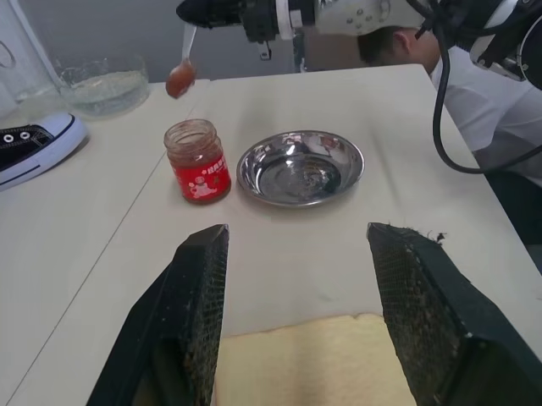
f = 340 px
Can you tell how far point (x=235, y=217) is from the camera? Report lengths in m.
Approximately 0.360 m.
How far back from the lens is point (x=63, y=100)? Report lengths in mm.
Approximately 600 mm.
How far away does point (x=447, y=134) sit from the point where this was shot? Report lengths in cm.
Approximately 42.6 cm.
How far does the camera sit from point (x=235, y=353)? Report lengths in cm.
Approximately 23.7 cm.
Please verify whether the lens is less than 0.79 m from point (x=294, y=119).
Yes.
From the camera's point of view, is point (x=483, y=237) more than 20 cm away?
Yes.
